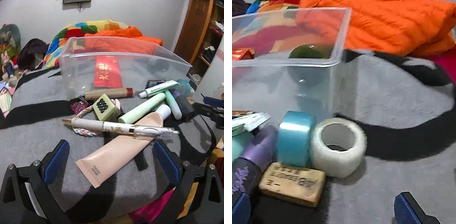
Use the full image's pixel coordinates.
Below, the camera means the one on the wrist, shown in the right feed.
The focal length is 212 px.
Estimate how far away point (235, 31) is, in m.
0.264
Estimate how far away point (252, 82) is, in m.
0.143
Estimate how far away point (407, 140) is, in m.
0.171
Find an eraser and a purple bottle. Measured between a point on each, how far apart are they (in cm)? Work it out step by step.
Eraser: pixel (292, 183), depth ≈ 13.6 cm
Purple bottle: pixel (246, 172), depth ≈ 12.9 cm
Offset in the image plane ≈ 3.1 cm
Depth offset = 13.6 - 12.9 = 0.7 cm
Total distance = √(offset in the image plane² + depth offset²) = √(3.1² + 0.7²) = 3.2 cm
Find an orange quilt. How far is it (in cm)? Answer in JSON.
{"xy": [389, 12], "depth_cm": 42.7}
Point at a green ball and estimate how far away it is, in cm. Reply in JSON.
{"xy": [310, 53], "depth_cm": 18.6}
